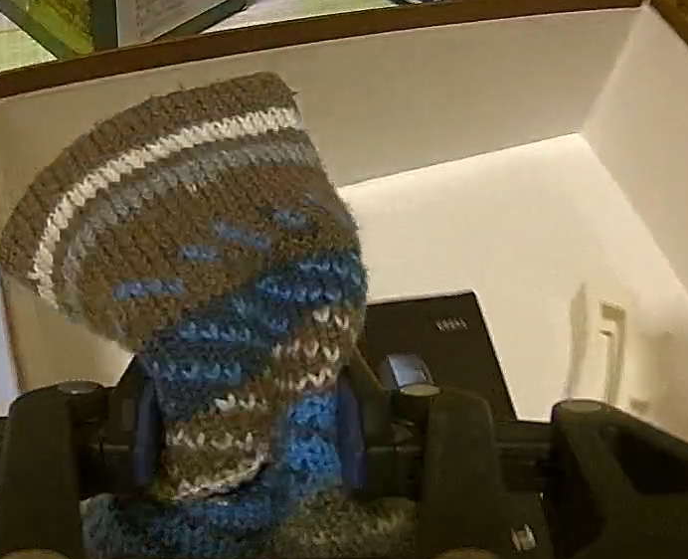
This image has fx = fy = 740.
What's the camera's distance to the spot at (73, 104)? around 272 mm
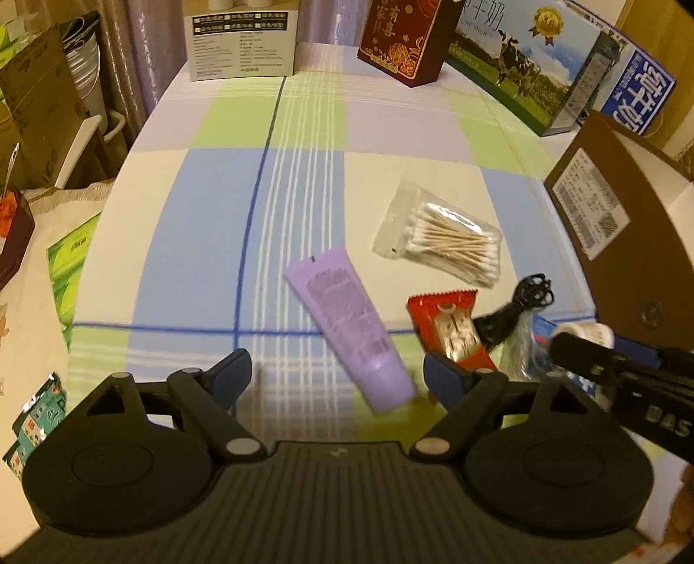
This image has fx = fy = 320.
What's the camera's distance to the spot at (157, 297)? around 196 mm
